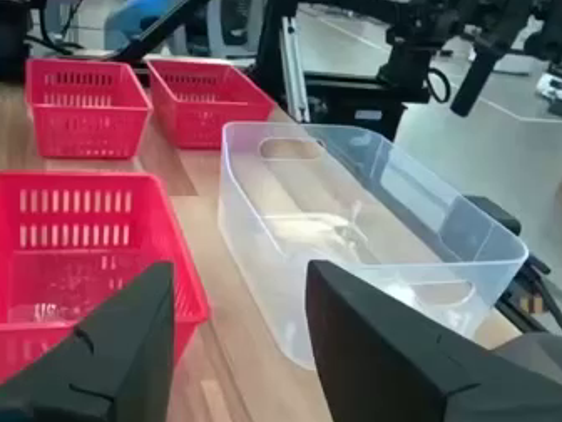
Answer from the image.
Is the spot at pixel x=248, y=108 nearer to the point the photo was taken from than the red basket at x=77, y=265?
no
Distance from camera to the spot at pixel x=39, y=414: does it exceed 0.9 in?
yes
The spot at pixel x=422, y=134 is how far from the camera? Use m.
3.440 m
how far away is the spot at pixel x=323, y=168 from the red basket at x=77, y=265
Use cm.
24.1 cm
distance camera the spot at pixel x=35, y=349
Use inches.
9.4 in
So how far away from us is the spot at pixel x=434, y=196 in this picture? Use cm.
42.2 cm
